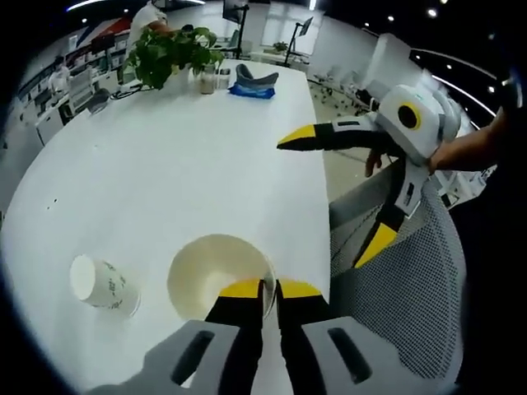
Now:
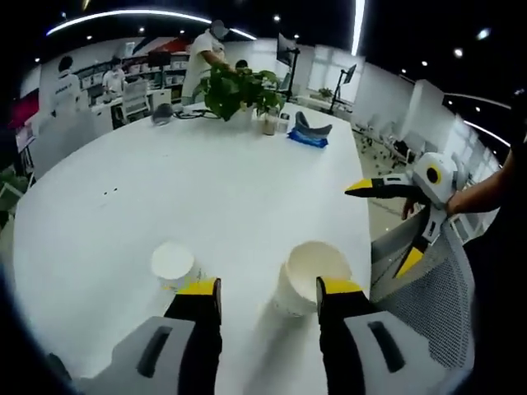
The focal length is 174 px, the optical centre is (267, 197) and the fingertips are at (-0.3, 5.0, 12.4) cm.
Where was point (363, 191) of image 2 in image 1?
[304, 143]
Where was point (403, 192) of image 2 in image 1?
[364, 140]
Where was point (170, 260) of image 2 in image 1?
[82, 276]
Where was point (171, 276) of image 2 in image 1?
[84, 296]
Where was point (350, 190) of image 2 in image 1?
[285, 142]
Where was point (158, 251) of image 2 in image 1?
[73, 268]
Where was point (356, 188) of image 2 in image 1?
[292, 139]
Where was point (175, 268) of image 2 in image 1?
[86, 286]
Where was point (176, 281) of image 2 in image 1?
[90, 300]
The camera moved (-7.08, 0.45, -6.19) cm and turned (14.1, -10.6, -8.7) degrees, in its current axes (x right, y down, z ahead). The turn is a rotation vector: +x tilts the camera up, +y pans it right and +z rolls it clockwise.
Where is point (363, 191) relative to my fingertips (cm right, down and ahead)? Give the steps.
Same point in image 1: (304, 143)
Lens distortion: too large to triangulate
Estimated depth ≈ 25.3 cm
Right of the camera ≈ 15.6 cm
Down from the camera ≈ -0.9 cm
From the fingertips = (right, down, depth) - fingertips = (15.6, -0.9, 25.3) - (-0.3, 5.0, 12.4) = (15.9, -5.9, 12.9) cm
Is that point where the fingertips would close? no
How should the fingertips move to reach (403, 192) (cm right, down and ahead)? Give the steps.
Same point in image 1: (364, 140)
Lens distortion: too large to triangulate
Estimated depth ≈ 22.4 cm
Right of the camera ≈ 22.4 cm
Down from the camera ≈ -0.8 cm
From the fingertips = (right, down, depth) - fingertips = (22.4, -0.8, 22.4) - (-0.3, 5.0, 12.4) = (22.7, -5.8, 10.0) cm
Is that point where the fingertips would close? no
